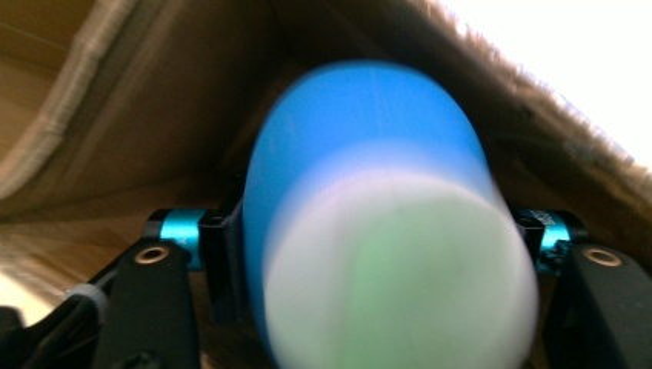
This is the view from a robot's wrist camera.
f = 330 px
In camera coordinates, pixel (x=45, y=25) has a depth of 160 mm.
The picture puts pixel (x=208, y=246) at a depth of 82 mm.
Between pixel (x=217, y=263) and pixel (x=219, y=234), the distance is 8 mm.
When pixel (x=217, y=263) and pixel (x=37, y=25) are compared by camera distance, the farther is pixel (x=37, y=25).
The real-world distance between pixel (x=37, y=25) and pixel (x=208, y=246) is approximately 159 mm.
In camera coordinates, pixel (x=219, y=234) has a depth of 82 mm.
